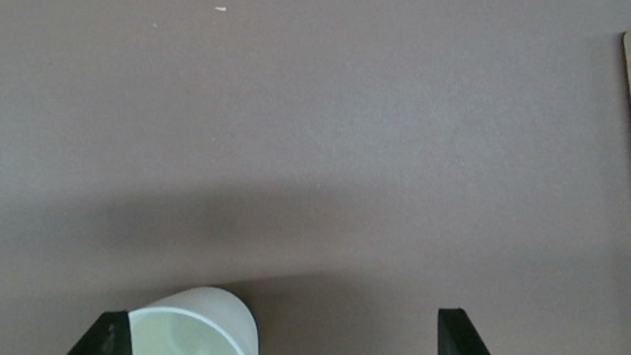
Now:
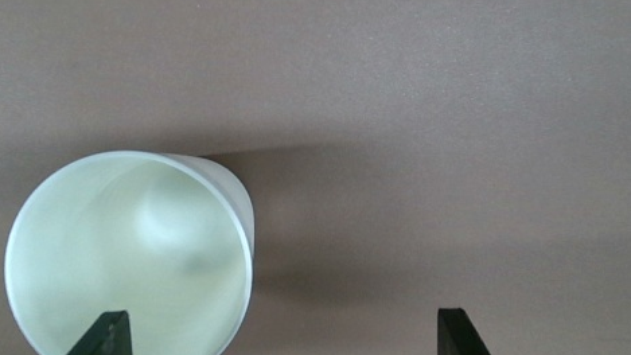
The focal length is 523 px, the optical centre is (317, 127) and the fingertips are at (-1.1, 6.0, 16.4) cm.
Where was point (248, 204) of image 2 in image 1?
[251, 328]
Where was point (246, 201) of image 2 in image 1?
[250, 325]
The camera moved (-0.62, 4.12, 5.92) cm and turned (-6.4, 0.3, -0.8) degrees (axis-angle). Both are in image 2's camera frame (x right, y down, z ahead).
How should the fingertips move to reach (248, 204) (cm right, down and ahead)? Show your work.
Match in image 1: (251, 328)
Lens distortion: small
With the camera's turn undone = (251, 328) rotated by (6.4, -0.3, 0.8) degrees = (248, 263)
Parallax in y = 263 - 204 = 59 px
Pixels from centre = 263 - 127 = 136 px
Depth = (focal length * move down - pixels from centre * move ahead) / parallax = (523 * 4.12 - 136 * 5.92) / 59 = (2154.76 - 805.12) / 59 = 1349.64 / 59 = 22.9 cm
Right of the camera = (x - centre x) * depth / focal length = (248 - 317) * 22.9 / 523 = -3.0 cm
Down from the camera = (y - centre y) * depth / focal length = (204 - 127) * 22.9 / 523 = 3.4 cm
From the fingertips = (right, down, depth) - fingertips = (-3.0, 3.4, 22.9) - (-1.1, 6.0, 16.4) = (-1.9, -2.6, 6.5) cm
Is that point where the fingertips would close? no
